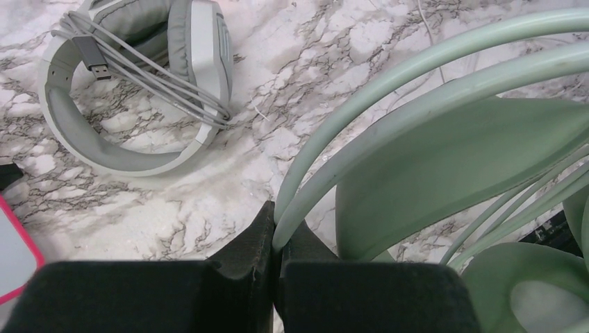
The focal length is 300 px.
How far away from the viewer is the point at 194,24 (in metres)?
0.274

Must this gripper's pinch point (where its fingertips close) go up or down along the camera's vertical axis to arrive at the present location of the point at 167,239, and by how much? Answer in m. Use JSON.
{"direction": "down", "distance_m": 0.059}

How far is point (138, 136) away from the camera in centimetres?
34.8

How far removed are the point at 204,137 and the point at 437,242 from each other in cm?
30.4

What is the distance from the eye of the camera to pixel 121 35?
28.0 cm

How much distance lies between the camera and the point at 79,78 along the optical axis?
1.146ft

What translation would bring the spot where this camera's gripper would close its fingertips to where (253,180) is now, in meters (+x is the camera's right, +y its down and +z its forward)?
(-0.044, -0.006, 0.208)

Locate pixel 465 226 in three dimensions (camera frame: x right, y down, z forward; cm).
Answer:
(21.4, 7.2, 38.1)

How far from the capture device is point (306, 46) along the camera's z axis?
394 mm

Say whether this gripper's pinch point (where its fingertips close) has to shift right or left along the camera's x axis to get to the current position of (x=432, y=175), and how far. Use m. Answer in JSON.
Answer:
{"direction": "right", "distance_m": 0.048}

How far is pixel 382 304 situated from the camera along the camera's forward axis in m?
0.031

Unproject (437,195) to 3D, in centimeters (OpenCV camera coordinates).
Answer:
(4.2, 0.8, 8.8)

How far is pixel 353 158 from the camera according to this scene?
0.085 metres

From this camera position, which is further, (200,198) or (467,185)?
(200,198)

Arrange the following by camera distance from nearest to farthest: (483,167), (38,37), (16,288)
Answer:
(483,167) → (16,288) → (38,37)

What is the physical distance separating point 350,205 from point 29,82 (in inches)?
16.48

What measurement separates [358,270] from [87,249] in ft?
1.246

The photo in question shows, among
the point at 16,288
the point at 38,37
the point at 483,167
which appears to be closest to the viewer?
the point at 483,167

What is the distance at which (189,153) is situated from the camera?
30.3 centimetres

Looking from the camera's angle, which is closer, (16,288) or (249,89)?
(16,288)

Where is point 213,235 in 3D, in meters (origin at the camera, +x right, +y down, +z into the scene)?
(-0.095, 0.075, 0.341)

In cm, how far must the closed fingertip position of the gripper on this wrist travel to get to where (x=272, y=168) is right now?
21.5

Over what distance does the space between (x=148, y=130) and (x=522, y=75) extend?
1.187ft

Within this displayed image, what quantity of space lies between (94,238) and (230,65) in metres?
0.239

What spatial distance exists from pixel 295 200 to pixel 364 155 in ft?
0.089

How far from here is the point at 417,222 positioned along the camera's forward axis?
90mm

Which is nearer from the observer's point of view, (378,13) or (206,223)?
(206,223)
